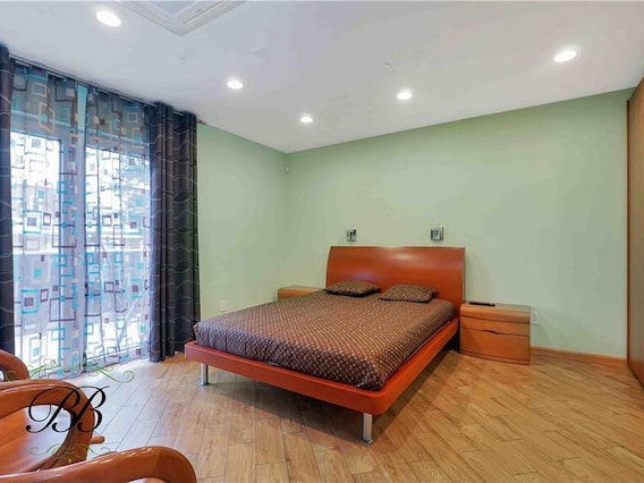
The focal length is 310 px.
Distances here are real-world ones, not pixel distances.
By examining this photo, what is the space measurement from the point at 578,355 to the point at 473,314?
1.05m

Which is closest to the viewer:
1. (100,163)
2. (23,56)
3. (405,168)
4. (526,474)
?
(526,474)

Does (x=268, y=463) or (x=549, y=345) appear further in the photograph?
(x=549, y=345)

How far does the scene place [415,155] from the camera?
3910 millimetres

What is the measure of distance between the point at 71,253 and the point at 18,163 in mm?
785

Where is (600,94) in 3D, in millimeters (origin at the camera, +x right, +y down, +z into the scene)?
(2678, -1414, 2955)

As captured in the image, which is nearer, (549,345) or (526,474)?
(526,474)

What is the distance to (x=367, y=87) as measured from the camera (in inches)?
111

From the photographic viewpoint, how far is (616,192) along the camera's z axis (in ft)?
9.58

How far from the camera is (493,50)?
227 centimetres

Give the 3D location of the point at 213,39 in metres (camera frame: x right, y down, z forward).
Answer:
(-0.75, -1.41, 2.13)

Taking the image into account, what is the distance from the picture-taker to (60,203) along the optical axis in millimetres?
2592

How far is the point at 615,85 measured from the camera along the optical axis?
2787 mm

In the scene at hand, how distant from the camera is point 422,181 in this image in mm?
3871

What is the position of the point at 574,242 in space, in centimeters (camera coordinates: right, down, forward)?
(252, 0, 307)

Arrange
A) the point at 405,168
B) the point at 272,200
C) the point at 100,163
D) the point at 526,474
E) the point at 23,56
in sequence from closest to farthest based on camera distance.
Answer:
the point at 526,474 < the point at 23,56 < the point at 100,163 < the point at 405,168 < the point at 272,200

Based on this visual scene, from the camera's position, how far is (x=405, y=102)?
313 cm

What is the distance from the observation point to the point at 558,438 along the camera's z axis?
1.89 m

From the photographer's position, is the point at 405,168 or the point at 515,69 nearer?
the point at 515,69

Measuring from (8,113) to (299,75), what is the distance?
222cm

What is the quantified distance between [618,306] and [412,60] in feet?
9.69

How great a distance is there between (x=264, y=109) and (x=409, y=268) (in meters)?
2.50

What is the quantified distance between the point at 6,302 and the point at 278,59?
107 inches
